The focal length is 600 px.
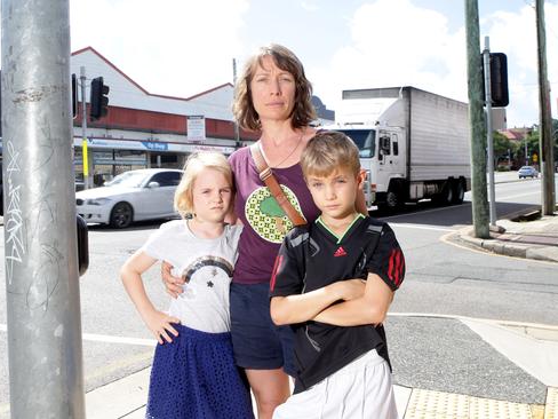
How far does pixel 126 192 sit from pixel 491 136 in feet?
27.8

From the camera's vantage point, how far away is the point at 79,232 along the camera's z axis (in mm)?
2092

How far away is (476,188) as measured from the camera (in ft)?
39.2

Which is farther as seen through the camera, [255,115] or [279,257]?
[255,115]

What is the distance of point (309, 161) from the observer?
2.10 m

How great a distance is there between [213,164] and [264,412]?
104 cm

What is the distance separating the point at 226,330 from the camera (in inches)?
96.2

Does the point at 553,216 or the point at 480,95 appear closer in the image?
the point at 480,95

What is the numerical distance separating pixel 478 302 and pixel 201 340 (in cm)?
483

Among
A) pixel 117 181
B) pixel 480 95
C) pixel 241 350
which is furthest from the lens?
pixel 117 181

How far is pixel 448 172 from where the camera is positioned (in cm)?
2293

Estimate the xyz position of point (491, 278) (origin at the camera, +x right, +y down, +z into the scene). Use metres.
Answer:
(2.83, 0.92, 7.97)

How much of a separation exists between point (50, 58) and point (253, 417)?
1.56 metres

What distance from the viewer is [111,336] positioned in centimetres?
534

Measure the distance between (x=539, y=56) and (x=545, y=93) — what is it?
111cm

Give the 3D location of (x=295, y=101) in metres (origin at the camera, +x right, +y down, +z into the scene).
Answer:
(0.07, -0.45, 2.48)

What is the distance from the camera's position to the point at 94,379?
4184 mm

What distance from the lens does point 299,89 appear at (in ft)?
8.16

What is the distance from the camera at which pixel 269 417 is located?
2.41 meters

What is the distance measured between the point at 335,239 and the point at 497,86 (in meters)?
11.5

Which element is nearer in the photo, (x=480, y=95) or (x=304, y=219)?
(x=304, y=219)

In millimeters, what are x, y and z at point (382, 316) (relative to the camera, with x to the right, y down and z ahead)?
(340, 352, 1963)

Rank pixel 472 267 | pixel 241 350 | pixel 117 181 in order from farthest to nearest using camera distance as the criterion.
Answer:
pixel 117 181 > pixel 472 267 > pixel 241 350
